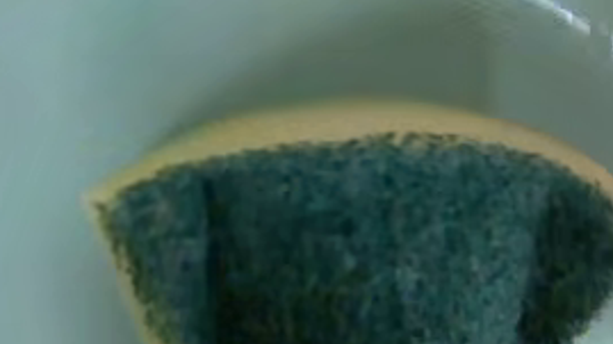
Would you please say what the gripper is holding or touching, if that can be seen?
No gripper fingers are clearly visible, so I can't tell whether it is holding or touching anything.
Estimate the distance from the camera to the sponge at <361, 283>. Reply in plain English.
That's 2.9 inches.
Distance of the sponge at <361, 283> relative to the surface at <306, 87>? Reply in plain English.
Roughly 1.4 inches.
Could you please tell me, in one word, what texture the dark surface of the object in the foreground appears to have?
Rough
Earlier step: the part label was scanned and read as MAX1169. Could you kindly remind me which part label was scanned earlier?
It was MAX1169.
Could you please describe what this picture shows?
It is a blurry close-up of what looks like a sponge with a dark green, rough face and a yellowish edge, in front of a pale, smooth surface with a curved, shiny rim at the upper right.
